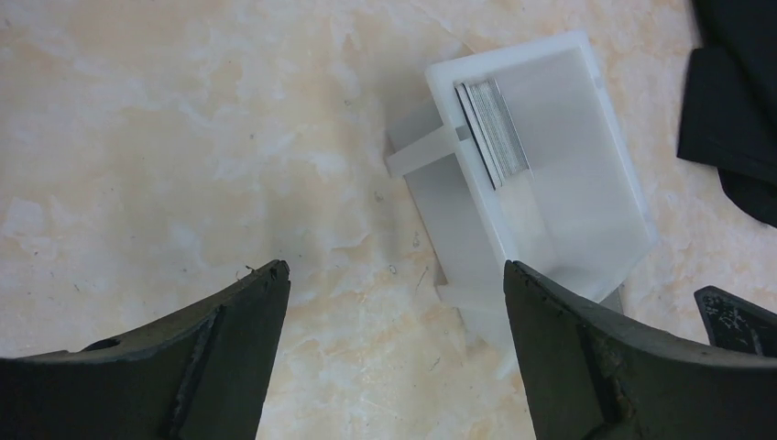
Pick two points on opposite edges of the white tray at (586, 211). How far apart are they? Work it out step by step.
Physical size ≈ 13.5 cm
Opposite edges: (426, 229), (629, 156)
Size in the image = √((629 - 426)² + (229 - 156)²) = 216 px
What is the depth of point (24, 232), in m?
0.177
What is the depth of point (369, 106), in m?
0.257
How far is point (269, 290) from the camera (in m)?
0.126
